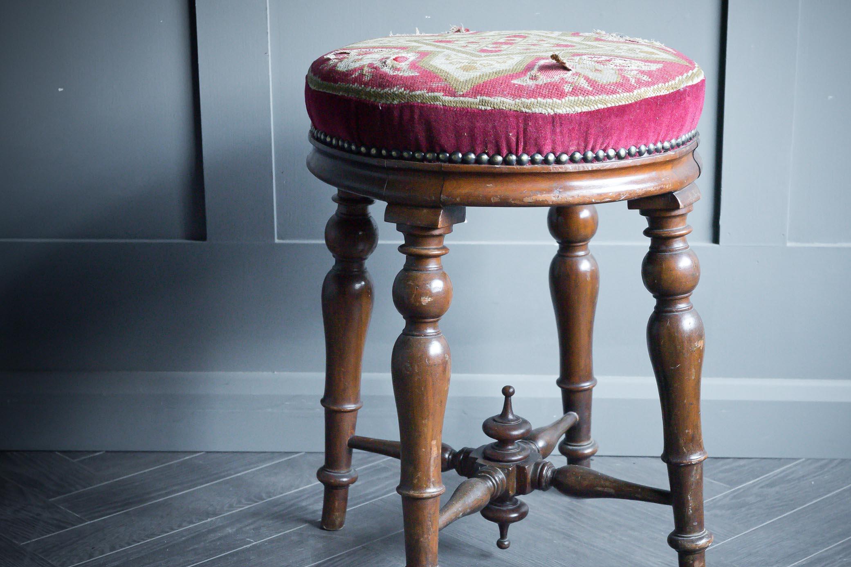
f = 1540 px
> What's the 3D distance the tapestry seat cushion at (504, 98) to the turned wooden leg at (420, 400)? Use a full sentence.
The estimated distance from the turned wooden leg at (420, 400) to the tapestry seat cushion at (504, 98) is 0.9 feet.
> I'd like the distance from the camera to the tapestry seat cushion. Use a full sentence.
From the viewpoint of this photo, the tapestry seat cushion is 4.0 feet away.
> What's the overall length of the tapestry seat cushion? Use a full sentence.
Tip to tip, the tapestry seat cushion measures about 1.1 feet.
